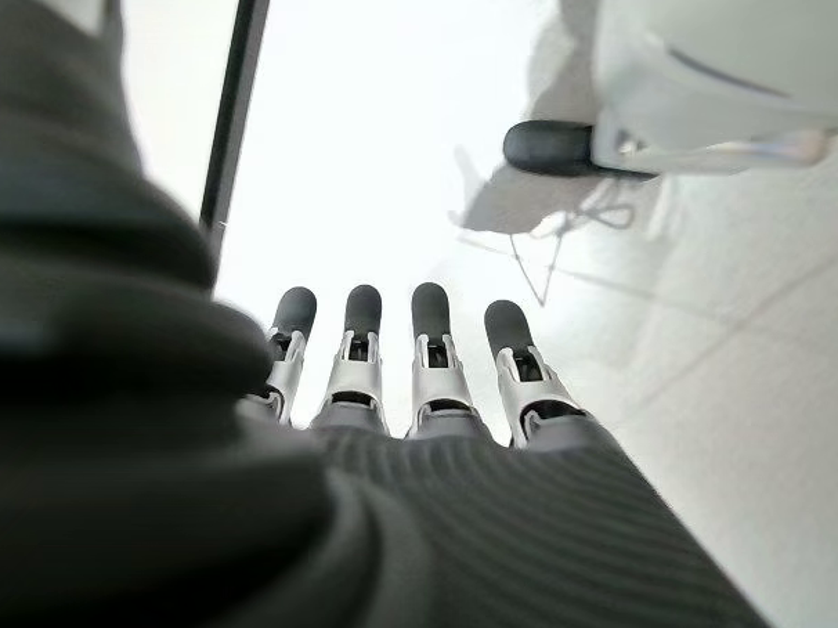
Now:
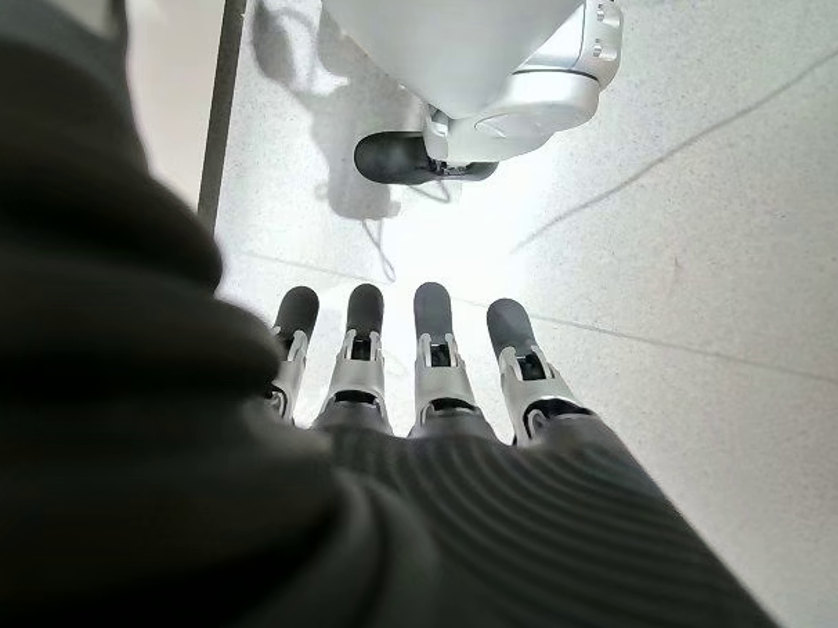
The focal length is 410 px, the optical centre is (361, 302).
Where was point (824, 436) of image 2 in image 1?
out of view
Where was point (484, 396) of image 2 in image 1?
[462, 332]
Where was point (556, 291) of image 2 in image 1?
[545, 227]
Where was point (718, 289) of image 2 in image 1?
[737, 235]
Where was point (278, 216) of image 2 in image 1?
[286, 142]
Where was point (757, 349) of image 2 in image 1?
[782, 310]
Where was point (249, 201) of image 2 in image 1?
[263, 128]
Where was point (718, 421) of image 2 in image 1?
[722, 390]
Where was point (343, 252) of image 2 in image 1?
[340, 179]
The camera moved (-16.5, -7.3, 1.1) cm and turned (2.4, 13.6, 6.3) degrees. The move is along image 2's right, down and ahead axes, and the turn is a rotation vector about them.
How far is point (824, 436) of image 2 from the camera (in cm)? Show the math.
Match in image 1: out of view, so can't triangulate
Depth by eye ≈ 51.1 cm
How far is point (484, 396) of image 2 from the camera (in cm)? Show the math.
Match in image 1: (462, 332)
Lens distortion: small
Without the rotation = (462, 332) rotated by (-2.4, -13.6, -6.3) degrees = (367, 343)
Shift in x = 367 − 484 = -117 px
Pixels from centre = 367 − 361 = 6 px
Depth = (focal length × move right − pixels from centre × move ahead) / shift = (410 × (-16.5) − 6 × 1.1) / (-117) = (-6765 − 6.6) / (-117) = -6771.6 / (-117) = 57.9 cm
